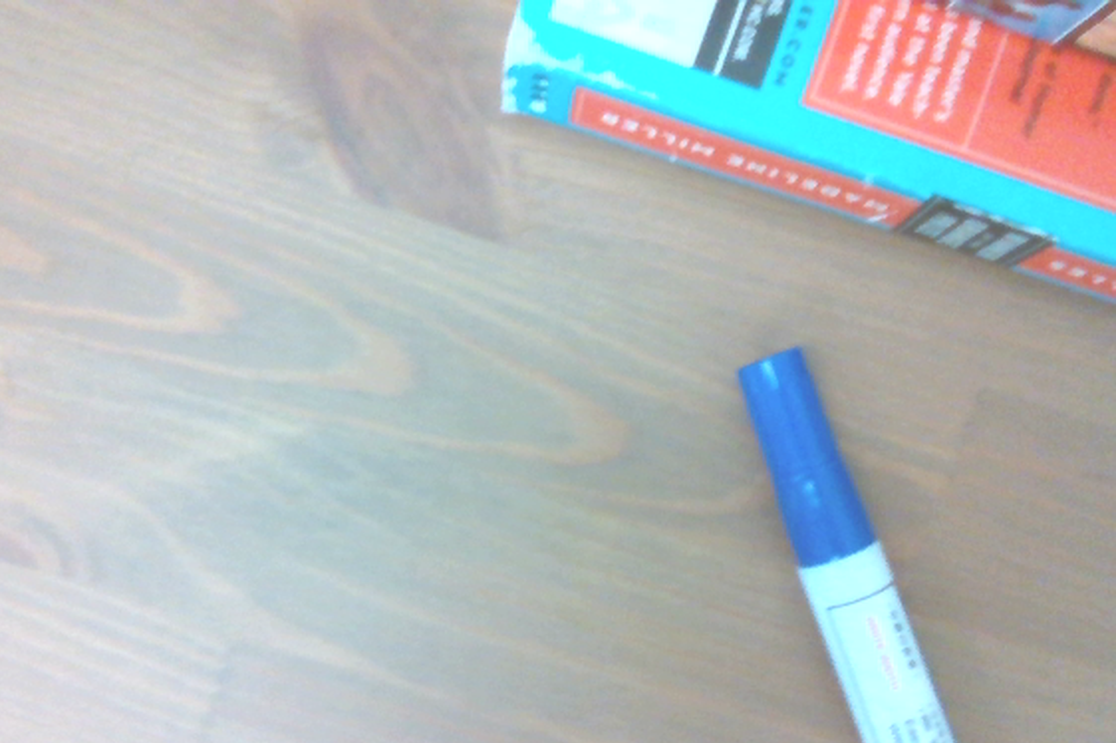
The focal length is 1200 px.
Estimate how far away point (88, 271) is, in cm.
24.5
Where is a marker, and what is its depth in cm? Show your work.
Location: (844, 571)
Edge pixels: (838, 678), (917, 647)
Span in the image = sqrt((917 - 838)^2 + (678 - 647)^2) = 85 px
Real span: about 1.6 cm
Depth = focal length * real span / span in the image = 1200 * 1.6 / 85 = 22.6 cm
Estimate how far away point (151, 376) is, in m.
0.246
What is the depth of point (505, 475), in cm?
24.3
